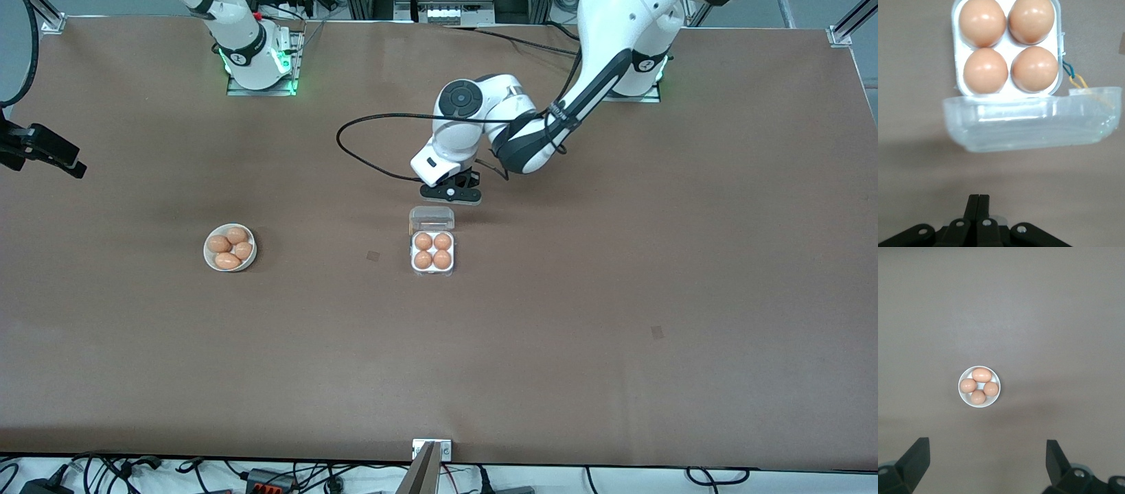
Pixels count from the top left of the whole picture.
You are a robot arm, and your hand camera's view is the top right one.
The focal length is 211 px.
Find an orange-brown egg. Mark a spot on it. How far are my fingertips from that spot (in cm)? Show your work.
Where the fingertips would meet: at (979, 207), depth ≈ 16.4 cm
Orange-brown egg: at (982, 21), depth ≈ 16.9 cm
Ahead = object depth − fingertip depth = 16.9 − 16.4 = 0.5 cm
Right of the fingertips ≈ 0.3 cm
Down from the fingertips ≈ -14.8 cm
Distance = √(ahead² + right² + down²) = √(0.5² + 0.3² + (-14.8)²) = 14.8 cm
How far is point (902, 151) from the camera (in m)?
0.24
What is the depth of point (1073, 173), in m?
0.25
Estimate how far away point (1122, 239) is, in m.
0.27
